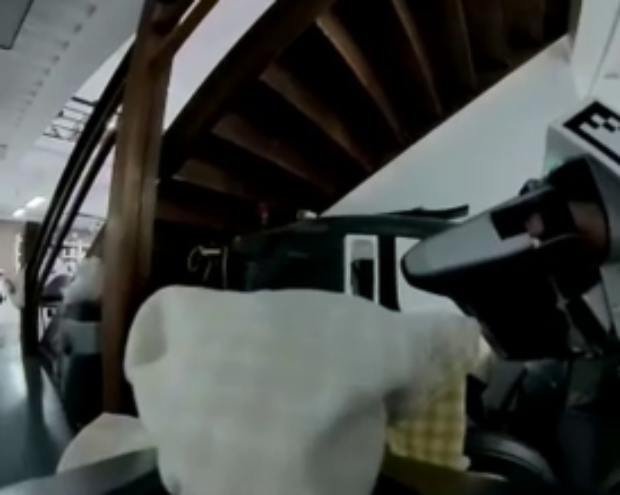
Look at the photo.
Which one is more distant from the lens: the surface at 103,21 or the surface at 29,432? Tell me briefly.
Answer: The surface at 103,21, I'd say.
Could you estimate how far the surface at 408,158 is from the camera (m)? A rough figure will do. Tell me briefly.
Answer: Around 2.0 metres.
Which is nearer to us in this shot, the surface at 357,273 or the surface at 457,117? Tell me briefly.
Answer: The surface at 357,273, it seems.
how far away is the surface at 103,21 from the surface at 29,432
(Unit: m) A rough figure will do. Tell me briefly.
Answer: Roughly 2.5 metres in a straight line.
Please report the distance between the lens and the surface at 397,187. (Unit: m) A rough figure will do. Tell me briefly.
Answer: 2.0 metres.
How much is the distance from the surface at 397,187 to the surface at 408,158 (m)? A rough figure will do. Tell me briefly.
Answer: Around 0.2 metres.
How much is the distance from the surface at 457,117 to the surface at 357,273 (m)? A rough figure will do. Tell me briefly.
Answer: 1.7 metres
